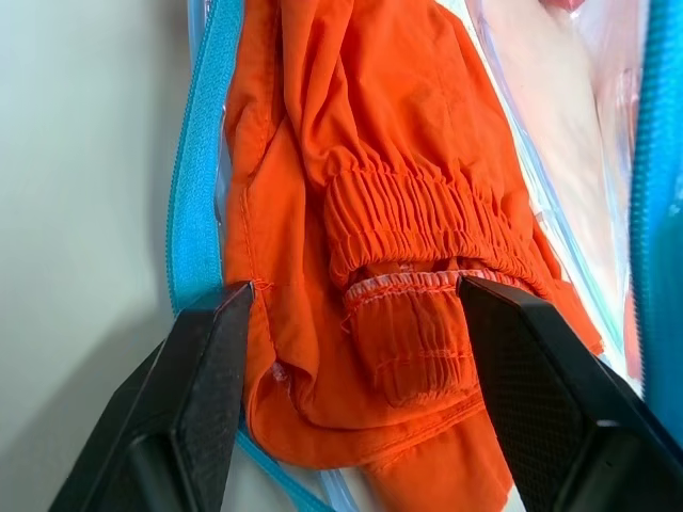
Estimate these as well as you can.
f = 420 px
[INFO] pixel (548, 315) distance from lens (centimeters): 7.4
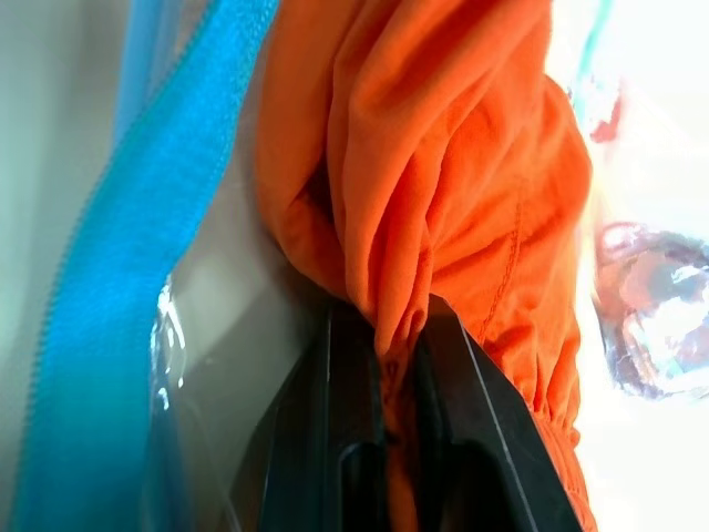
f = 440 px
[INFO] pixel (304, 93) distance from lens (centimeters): 7.0
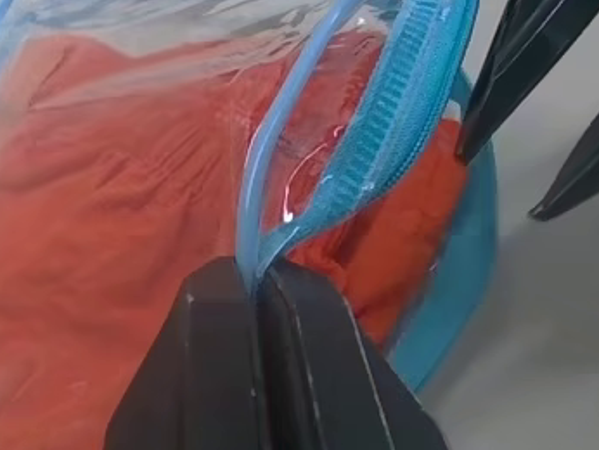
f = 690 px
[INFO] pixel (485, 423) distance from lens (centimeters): 18.4
